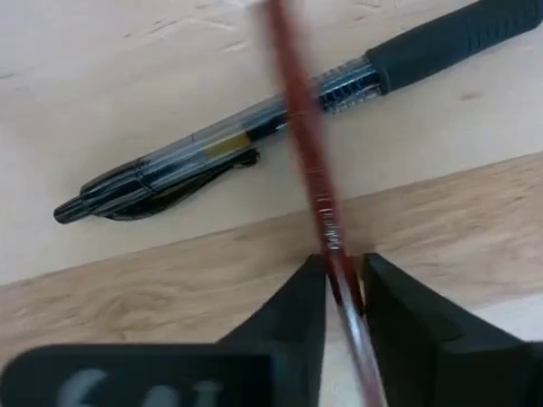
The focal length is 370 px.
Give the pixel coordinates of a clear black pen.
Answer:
(281, 115)

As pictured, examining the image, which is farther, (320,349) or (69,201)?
(69,201)

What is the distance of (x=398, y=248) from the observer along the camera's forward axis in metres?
0.102

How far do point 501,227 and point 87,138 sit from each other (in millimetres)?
113

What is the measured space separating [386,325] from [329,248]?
25 mm

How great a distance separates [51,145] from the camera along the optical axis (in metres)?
0.096

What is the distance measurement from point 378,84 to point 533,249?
0.069m

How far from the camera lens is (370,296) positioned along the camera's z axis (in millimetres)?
92

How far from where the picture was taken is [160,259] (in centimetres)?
10.6

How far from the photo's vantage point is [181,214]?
3.99 inches

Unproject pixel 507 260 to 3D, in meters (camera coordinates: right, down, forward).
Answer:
(0.070, 0.017, 0.102)

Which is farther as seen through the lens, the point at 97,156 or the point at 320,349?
the point at 97,156

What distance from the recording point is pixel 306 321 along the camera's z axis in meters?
0.065

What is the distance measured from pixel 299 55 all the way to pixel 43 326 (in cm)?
10.7

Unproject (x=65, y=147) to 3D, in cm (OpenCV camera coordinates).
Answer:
(-5.1, -1.4, 9.6)

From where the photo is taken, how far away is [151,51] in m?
0.088

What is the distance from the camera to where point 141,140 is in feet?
0.312
